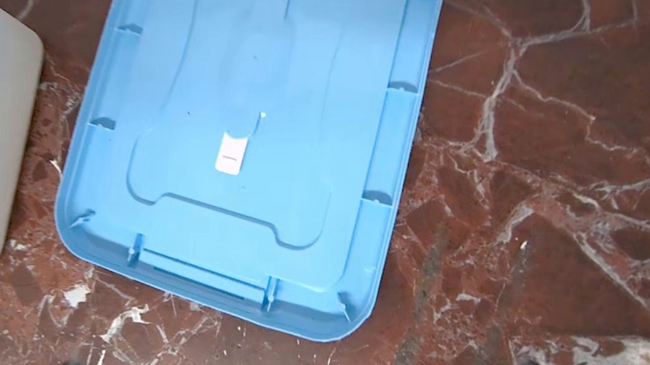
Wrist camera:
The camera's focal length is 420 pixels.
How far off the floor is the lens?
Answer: 30.6 centimetres
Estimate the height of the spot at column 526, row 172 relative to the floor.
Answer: 0.0 centimetres
